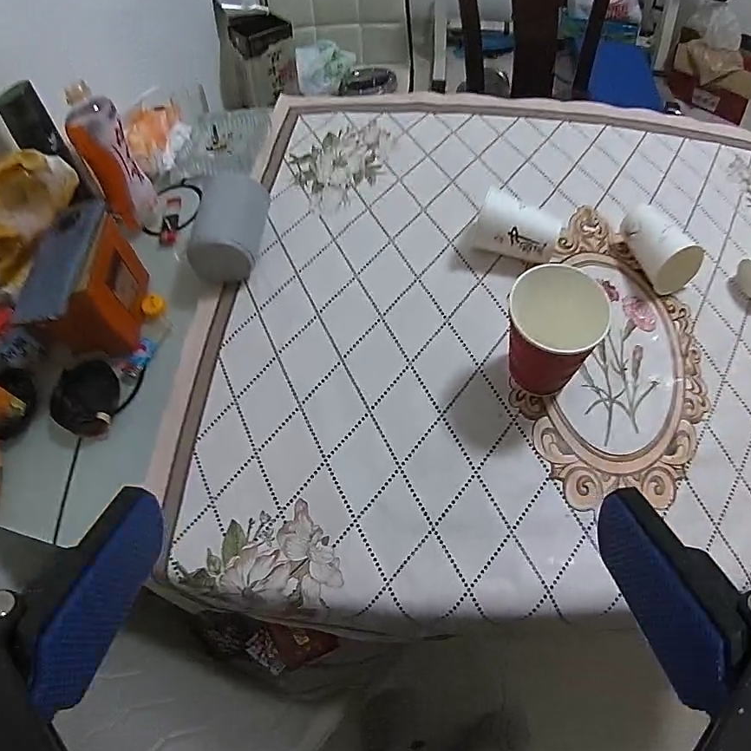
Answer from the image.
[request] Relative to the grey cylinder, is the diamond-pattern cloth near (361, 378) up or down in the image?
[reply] down
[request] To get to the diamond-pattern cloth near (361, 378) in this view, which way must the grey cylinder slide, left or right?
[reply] right
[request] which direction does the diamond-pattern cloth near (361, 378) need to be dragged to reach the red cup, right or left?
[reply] right
